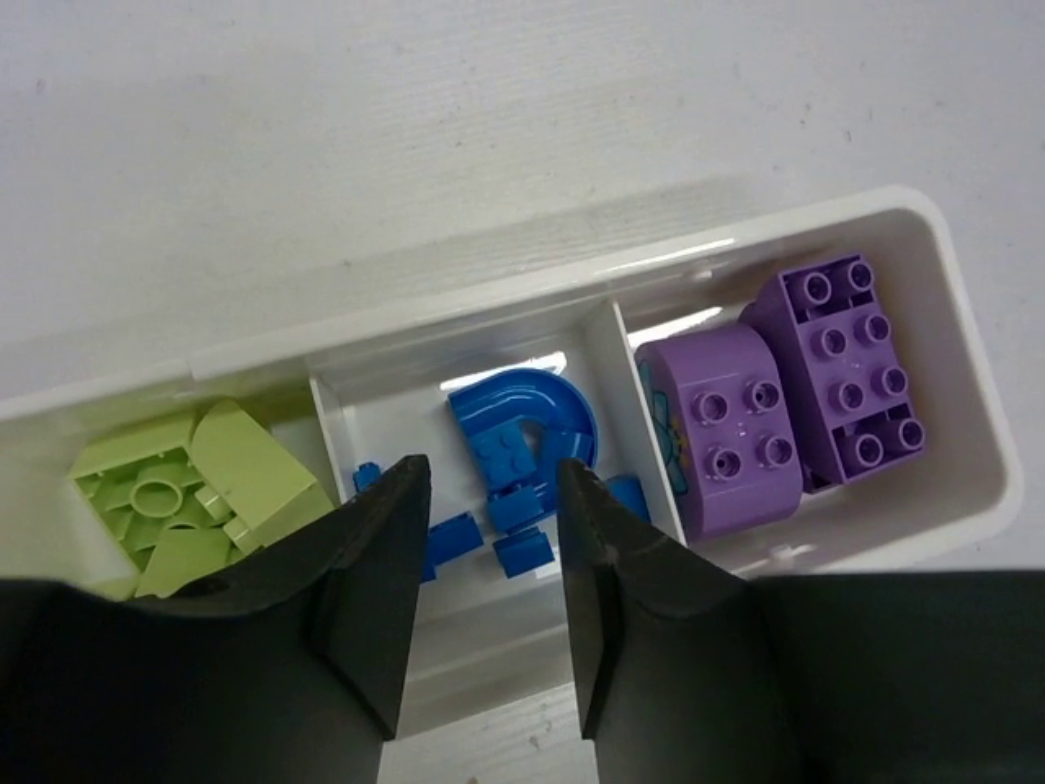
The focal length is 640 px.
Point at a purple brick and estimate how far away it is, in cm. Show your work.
Location: (822, 322)
Edge pixels: (784, 388), (894, 351)
Apparent size = sqrt((894 - 784)^2 + (388 - 351)^2) = 116 px
Physical size ≈ 3.4 cm
Distance from the camera = focal length * physical size / apparent size = 640 * 3.4 / 116 = 18.8 cm
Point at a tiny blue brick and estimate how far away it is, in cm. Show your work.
Location: (524, 551)
Edge pixels: (500, 560), (547, 542)
Apparent size = sqrt((547 - 500)^2 + (560 - 542)^2) = 50 px
Physical size ≈ 1.5 cm
Distance from the camera = focal length * physical size / apparent size = 640 * 1.5 / 50 = 19.2 cm
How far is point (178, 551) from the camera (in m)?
0.172
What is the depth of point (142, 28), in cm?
21.2
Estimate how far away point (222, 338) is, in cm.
20.7
